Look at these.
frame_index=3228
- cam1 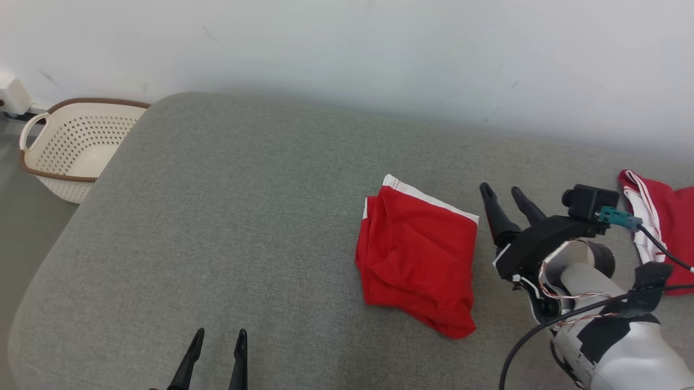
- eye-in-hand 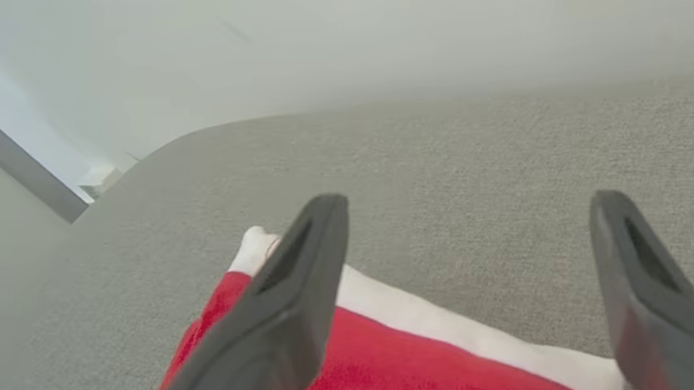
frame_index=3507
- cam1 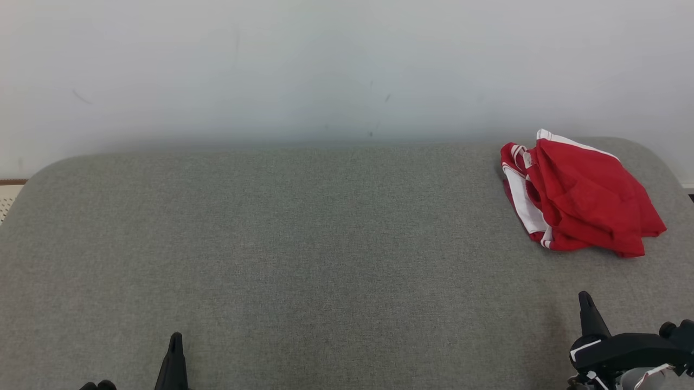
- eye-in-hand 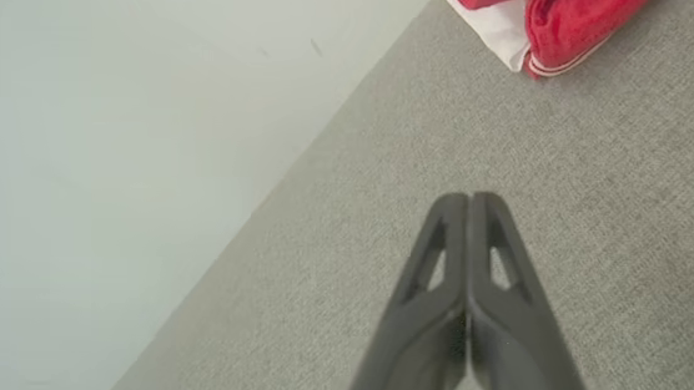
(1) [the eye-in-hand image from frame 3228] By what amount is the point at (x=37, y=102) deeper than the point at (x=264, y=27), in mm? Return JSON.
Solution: {"estimate_mm": 336}
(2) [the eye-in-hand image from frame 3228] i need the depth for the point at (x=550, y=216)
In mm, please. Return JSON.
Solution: {"estimate_mm": 218}
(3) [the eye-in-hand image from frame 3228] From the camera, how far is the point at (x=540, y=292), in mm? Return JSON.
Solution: {"estimate_mm": 196}
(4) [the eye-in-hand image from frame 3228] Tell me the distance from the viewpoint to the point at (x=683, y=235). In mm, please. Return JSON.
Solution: {"estimate_mm": 183}
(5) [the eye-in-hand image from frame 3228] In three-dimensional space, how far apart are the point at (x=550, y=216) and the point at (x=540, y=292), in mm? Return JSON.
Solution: {"estimate_mm": 34}
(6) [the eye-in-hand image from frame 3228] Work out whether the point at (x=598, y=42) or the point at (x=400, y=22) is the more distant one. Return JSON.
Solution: {"estimate": "point at (x=400, y=22)"}
